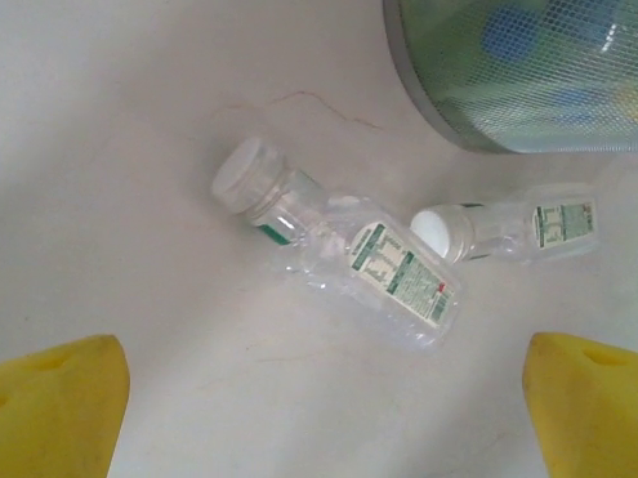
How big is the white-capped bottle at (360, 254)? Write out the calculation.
True span ≈ 16.1 cm
Opposite edges: (223, 165), (453, 315)
Span in pixels = √((453 − 223)² + (315 − 165)²) = 275 px
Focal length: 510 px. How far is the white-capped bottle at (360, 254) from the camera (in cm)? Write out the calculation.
Depth = focal length × true span ÷ span in pixels = 510 × 16.1 ÷ 275 = 29.9 cm
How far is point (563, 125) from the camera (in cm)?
31.9
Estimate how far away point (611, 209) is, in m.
0.518
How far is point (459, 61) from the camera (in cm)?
32.5
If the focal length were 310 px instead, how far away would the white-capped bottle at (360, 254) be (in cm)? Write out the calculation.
Depth = focal length × true span ÷ span in pixels = 310 × 16.1 ÷ 275 = 18.1 cm
